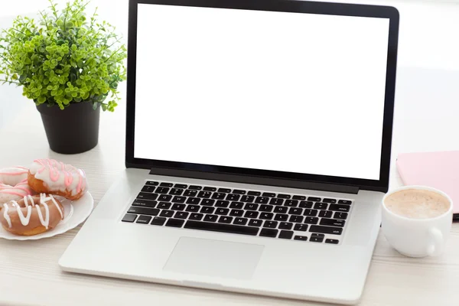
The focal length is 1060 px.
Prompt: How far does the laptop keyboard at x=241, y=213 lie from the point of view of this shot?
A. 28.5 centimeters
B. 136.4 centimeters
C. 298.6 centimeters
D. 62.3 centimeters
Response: B

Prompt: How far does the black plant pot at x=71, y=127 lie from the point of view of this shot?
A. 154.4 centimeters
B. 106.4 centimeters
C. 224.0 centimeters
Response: A

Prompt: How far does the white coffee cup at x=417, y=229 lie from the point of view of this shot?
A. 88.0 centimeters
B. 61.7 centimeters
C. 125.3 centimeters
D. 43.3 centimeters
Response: C

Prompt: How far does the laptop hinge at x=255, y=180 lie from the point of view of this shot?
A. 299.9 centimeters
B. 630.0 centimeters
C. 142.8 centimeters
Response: C

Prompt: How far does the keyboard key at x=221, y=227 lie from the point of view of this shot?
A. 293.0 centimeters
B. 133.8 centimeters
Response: B

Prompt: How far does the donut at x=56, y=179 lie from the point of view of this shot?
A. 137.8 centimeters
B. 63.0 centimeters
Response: A

